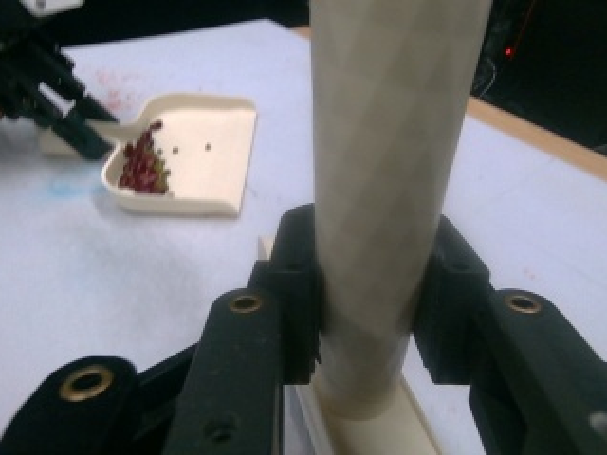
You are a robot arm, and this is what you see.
Prompt: Figure out whether the spot at (524,158) or the spot at (429,203) is nearer the camera.
Response: spot at (429,203)

Prompt: Figure out whether the spot at (114,304) or the spot at (300,54) is nearer the camera.
Response: spot at (114,304)

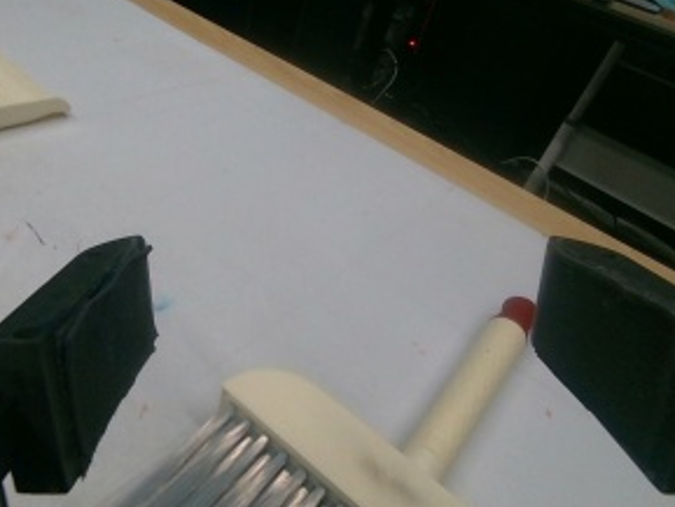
Prompt: Figure out whether the spot at (419,1) or the spot at (321,108) is nearer the camera.
Response: spot at (321,108)

Prompt: Figure out whether the spot at (106,106) or the spot at (505,169) is nearer the camera.
Response: spot at (106,106)

